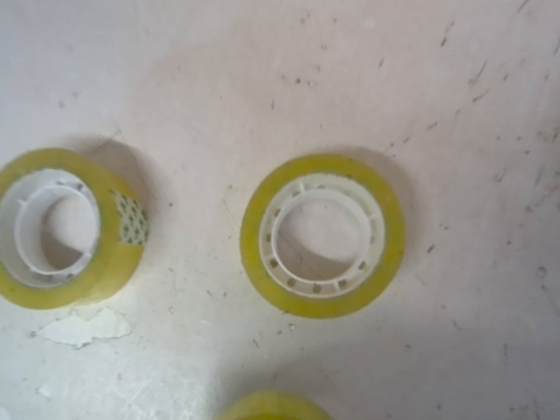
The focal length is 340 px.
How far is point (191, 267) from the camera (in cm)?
12.1
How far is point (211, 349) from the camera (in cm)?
11.8
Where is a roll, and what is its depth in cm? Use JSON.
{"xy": [61, 235], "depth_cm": 12.5}
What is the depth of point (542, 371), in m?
0.109
